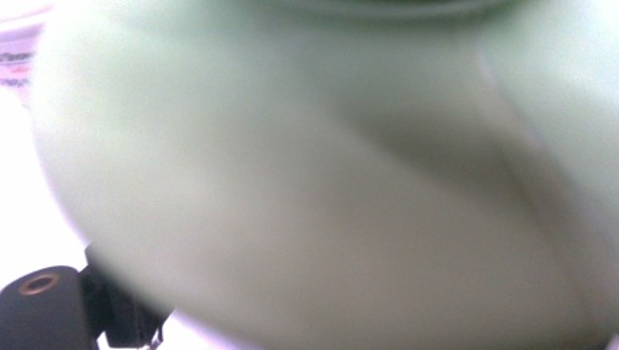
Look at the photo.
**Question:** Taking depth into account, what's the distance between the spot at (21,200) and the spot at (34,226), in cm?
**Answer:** approx. 3.0 cm

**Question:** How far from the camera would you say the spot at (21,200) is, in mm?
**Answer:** approx. 239 mm

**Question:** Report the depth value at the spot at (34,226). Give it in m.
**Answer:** approx. 0.227 m

